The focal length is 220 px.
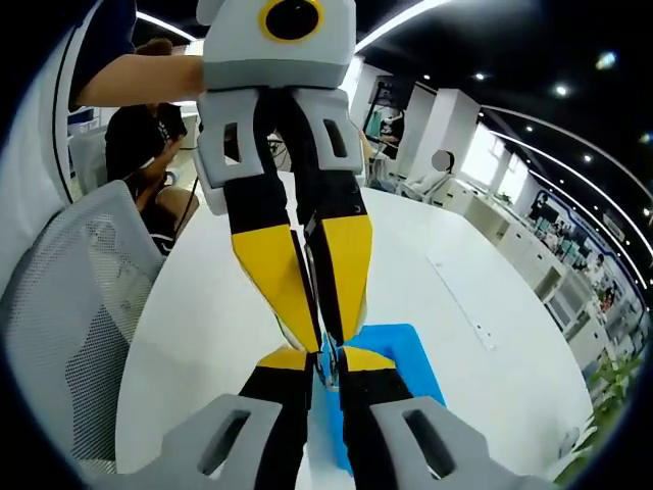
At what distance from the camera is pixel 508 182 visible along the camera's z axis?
399.2cm

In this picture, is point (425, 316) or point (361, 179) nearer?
point (361, 179)

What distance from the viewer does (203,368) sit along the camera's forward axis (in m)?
0.187

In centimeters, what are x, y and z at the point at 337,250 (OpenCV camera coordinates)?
(0.3, 0.0, 8.0)

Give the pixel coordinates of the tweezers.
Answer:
[329, 365]

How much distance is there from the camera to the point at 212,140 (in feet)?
0.244

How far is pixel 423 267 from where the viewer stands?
1.577ft

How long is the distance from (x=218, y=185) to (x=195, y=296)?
0.831 feet

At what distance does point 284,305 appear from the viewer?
7.3 centimetres

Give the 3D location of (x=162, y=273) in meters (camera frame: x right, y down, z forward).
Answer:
(-0.260, 0.037, 0.265)

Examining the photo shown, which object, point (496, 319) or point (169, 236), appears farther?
point (169, 236)

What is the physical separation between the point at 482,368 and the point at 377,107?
2.054m

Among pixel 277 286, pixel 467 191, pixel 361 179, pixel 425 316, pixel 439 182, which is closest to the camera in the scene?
pixel 277 286

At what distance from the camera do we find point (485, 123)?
3.425 meters

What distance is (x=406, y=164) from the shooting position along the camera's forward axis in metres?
4.238

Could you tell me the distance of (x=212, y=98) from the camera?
0.077 metres

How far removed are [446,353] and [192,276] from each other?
426 millimetres

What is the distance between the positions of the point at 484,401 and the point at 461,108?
14.906ft
